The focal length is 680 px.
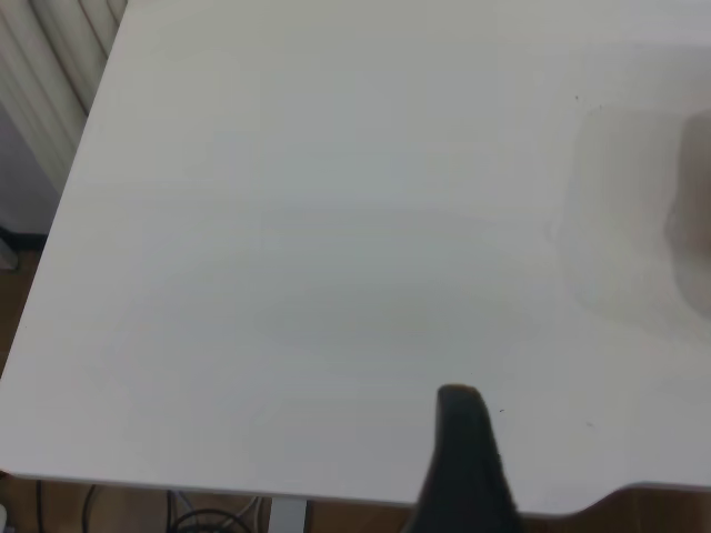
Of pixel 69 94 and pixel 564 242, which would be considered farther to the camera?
pixel 69 94

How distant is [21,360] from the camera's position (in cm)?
50.1

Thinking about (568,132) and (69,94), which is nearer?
(568,132)

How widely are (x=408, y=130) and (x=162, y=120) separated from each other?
0.216 metres

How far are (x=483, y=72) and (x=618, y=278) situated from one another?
229 mm

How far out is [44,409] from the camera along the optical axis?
0.483 meters

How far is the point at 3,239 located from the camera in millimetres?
1321

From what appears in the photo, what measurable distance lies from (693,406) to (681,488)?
0.058 metres

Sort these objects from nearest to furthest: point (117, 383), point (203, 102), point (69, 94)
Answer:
point (117, 383) < point (203, 102) < point (69, 94)

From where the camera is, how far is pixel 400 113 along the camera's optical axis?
1.982ft

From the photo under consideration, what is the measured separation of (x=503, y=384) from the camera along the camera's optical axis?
48.7 centimetres

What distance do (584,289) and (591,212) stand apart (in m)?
0.071

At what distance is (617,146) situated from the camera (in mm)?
583

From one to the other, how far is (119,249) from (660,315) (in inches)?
16.46

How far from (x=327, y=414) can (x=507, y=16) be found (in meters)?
0.424

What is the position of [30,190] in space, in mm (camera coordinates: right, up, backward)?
(-495, 126, -1025)

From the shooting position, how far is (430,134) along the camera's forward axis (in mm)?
593

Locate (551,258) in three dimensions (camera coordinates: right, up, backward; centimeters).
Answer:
(14.8, 1.3, -53.4)

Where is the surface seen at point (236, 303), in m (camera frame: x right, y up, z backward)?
(-0.097, -0.022, -0.520)

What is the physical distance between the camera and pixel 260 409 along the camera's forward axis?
0.481 meters

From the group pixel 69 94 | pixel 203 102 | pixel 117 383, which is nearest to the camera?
pixel 117 383

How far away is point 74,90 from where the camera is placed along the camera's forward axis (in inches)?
34.38

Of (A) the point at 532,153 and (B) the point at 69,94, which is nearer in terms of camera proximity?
(A) the point at 532,153
